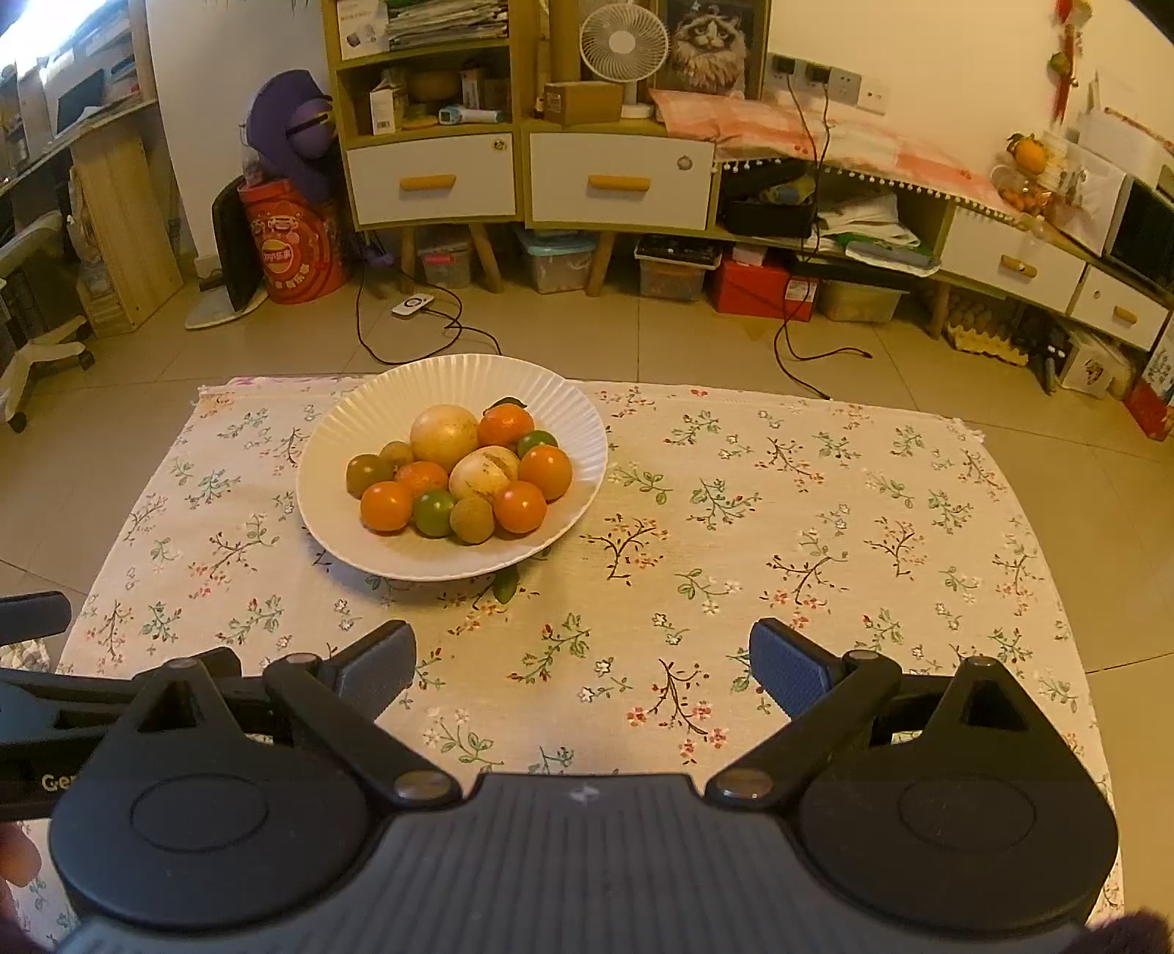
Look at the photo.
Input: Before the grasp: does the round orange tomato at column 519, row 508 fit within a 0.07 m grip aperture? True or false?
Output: true
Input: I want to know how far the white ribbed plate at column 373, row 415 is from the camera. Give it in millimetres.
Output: roughly 386 mm
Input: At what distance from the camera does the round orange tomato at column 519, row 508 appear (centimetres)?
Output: roughly 30.5 cm
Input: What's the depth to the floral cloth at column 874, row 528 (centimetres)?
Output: roughly 35.4 cm
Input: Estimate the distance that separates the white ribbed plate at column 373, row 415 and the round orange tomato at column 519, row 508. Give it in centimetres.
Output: roughly 16.1 cm
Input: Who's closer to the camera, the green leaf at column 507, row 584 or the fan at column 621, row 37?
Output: the green leaf
